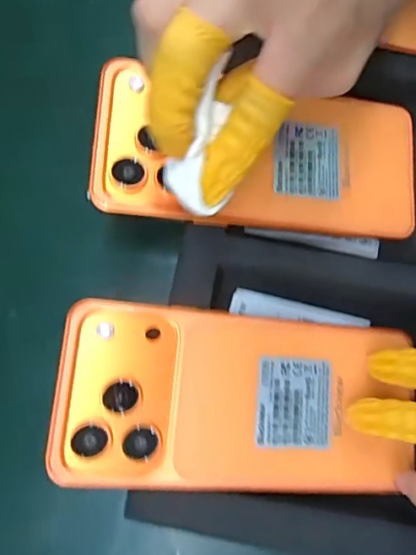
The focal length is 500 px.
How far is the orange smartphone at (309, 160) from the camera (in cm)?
25.2
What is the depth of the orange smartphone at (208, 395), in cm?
22.6
